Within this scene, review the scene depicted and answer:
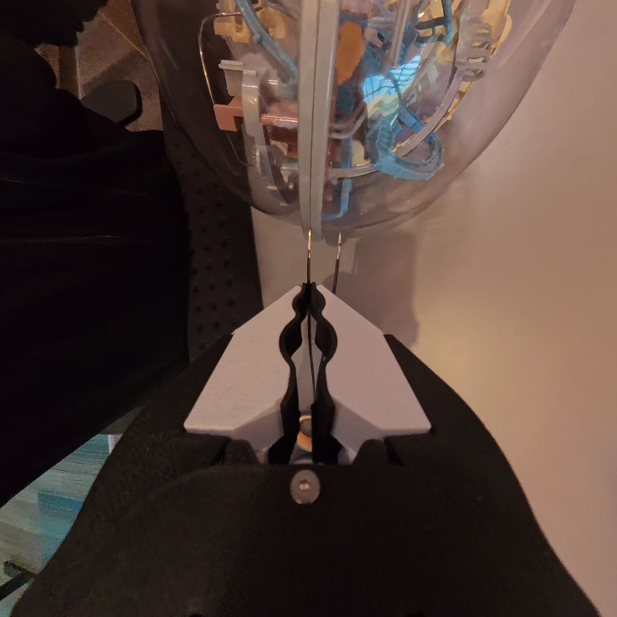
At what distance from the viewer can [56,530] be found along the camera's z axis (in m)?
1.805

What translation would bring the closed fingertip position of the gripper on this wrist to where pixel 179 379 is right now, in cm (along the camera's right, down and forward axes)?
(-3.8, 3.6, -7.7)

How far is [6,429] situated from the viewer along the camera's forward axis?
0.576 ft

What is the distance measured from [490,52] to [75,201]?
0.283 m

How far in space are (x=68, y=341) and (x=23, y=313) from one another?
3.3 cm

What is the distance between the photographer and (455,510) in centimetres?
4.7

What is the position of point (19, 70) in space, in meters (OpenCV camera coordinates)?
(-0.210, -0.173, 0.188)

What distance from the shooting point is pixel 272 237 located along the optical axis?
27.9cm

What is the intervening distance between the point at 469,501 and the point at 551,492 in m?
0.227

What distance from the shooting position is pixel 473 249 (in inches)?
8.26

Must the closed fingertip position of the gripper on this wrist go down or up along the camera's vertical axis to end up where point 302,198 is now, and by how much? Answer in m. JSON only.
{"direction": "up", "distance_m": 0.035}

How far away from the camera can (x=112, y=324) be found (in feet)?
0.756

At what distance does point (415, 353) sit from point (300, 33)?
0.215m

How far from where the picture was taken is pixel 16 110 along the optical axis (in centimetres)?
18.5

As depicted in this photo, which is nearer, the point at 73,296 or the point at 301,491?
the point at 301,491

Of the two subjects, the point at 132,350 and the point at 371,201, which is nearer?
the point at 371,201

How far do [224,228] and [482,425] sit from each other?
0.277 meters

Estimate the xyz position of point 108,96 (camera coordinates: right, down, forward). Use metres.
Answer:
(-0.374, -0.397, 0.485)

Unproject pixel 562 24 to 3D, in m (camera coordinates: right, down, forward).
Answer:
(0.092, -0.102, 0.094)

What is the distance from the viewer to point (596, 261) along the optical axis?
18.2 cm

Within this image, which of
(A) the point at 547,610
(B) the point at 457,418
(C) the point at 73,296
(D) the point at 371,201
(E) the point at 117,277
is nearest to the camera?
(A) the point at 547,610

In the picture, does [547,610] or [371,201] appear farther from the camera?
[371,201]

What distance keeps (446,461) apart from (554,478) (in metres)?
0.221

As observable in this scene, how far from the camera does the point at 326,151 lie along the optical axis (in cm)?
10.0

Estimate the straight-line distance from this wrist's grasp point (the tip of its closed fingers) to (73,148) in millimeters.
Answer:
243

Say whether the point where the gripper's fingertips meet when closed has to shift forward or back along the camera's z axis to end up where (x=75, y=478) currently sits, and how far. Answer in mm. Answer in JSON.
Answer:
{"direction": "forward", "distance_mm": 1565}

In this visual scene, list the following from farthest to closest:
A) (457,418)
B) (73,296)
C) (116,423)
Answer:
(116,423) > (73,296) > (457,418)
